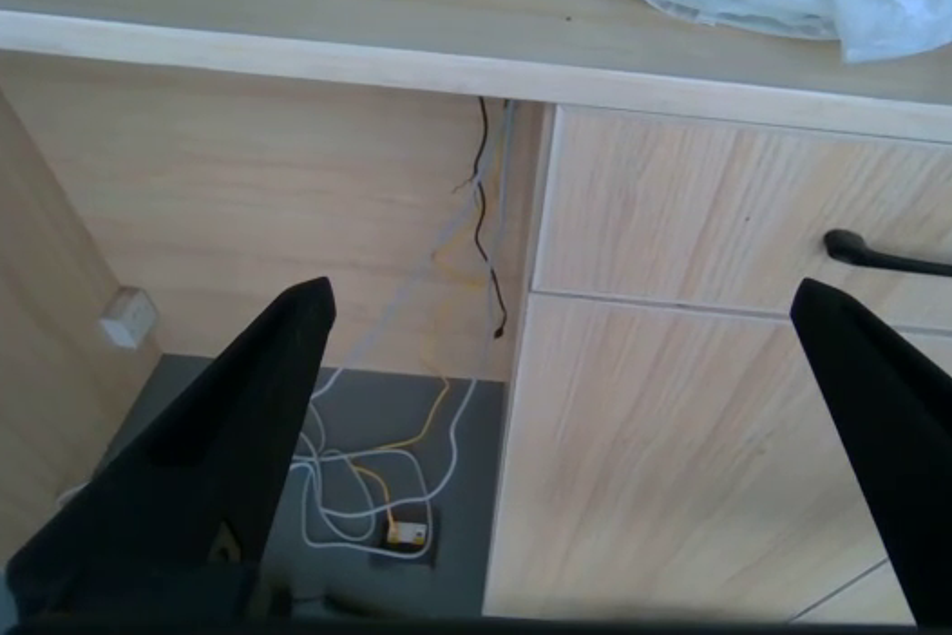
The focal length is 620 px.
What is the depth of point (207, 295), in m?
1.135
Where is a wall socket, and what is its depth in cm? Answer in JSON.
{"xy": [129, 319], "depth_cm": 110.1}
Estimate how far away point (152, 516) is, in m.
0.073
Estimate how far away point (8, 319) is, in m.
0.879
